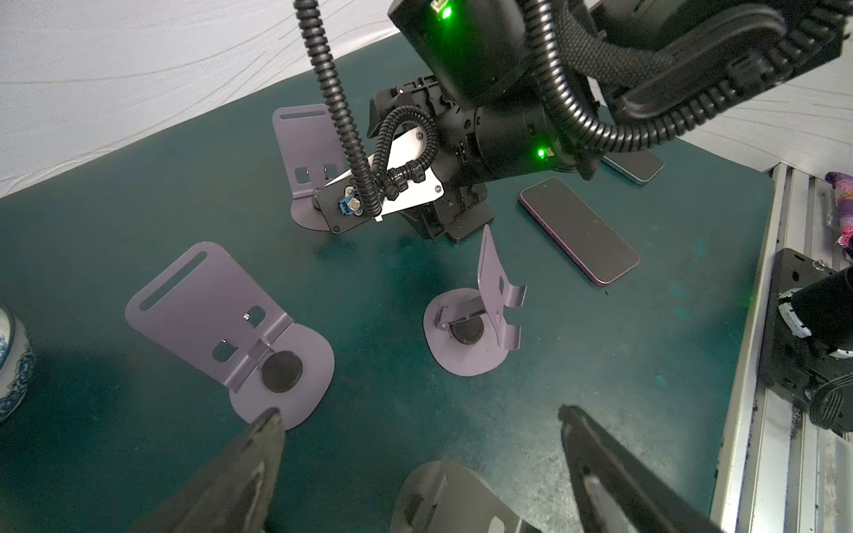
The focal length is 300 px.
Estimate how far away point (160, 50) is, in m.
0.396
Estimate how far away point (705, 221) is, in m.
0.395
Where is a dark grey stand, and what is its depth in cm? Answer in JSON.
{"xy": [197, 317], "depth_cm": 18.2}
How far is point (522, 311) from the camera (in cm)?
31.1
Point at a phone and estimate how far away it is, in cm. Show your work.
Pixel: (587, 239)
Edge pixels: (533, 185), (622, 274)
Size in the image = sqrt((622 - 533)^2 + (274 - 185)^2) = 126 px
Physical size: about 14.7 cm
Distance from the camera = focal length * physical size / size in the image = 300 * 14.7 / 126 = 35.0 cm
